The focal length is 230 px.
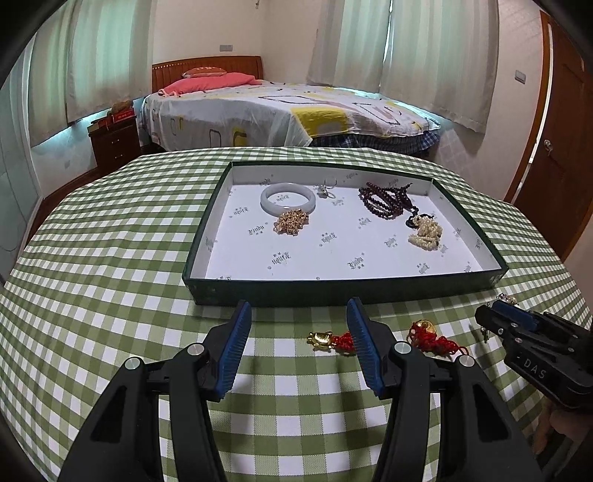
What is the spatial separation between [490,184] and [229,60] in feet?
9.333

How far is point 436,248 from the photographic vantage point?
24.5cm

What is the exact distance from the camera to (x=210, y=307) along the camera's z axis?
17.0cm

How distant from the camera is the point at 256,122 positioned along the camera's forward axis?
0.589 m

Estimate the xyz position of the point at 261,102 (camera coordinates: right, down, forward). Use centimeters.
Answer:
(-11.5, -44.1, 58.0)

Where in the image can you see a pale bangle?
(288,198)

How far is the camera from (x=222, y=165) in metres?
0.367

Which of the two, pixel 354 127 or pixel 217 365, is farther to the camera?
pixel 354 127

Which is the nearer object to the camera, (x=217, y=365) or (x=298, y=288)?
(x=217, y=365)

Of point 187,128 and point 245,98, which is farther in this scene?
point 187,128

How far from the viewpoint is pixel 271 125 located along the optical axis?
553 mm

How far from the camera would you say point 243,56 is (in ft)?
6.273

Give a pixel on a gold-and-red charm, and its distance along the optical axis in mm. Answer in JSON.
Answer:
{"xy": [328, 339], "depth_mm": 153}

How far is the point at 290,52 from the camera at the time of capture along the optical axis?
1808mm

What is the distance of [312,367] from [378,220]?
0.650 ft

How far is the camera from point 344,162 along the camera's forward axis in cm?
38.6

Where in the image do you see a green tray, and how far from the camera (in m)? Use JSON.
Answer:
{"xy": [334, 287], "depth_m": 0.159}

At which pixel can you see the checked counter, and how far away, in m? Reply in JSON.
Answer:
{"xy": [111, 260], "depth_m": 0.189}

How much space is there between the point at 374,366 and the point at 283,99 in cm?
81.6

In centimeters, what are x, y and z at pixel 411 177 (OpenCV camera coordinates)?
(18.3, -11.5, 32.5)

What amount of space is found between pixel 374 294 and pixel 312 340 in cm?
6.1
